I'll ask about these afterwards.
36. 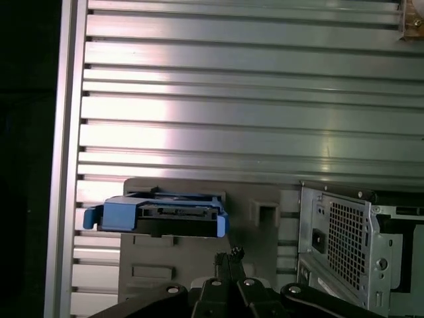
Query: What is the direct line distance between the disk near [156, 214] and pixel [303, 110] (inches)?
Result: 10.3
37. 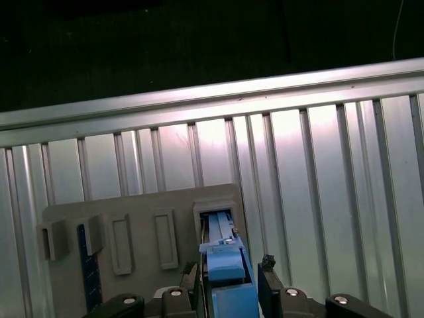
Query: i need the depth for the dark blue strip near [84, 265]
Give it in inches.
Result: 9.7
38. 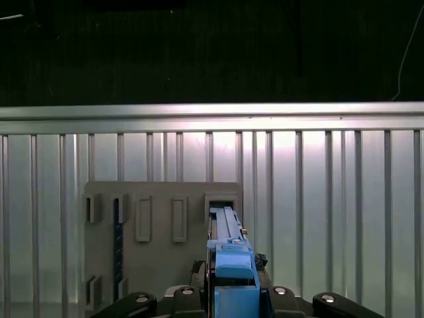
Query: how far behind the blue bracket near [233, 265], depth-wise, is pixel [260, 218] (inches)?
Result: 8.6
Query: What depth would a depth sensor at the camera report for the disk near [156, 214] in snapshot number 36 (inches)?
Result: 8.5
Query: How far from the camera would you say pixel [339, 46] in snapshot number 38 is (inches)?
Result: 44.9
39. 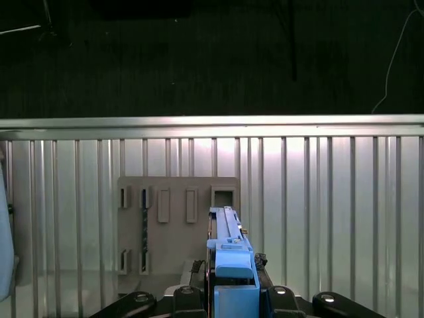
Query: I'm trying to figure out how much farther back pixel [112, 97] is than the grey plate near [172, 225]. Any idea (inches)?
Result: 33.0
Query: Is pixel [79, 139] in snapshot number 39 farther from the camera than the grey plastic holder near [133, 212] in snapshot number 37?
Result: yes
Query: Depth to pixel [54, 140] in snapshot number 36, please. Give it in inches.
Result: 14.5
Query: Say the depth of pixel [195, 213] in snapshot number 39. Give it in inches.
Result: 17.1
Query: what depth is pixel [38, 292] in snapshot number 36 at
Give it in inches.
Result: 45.6
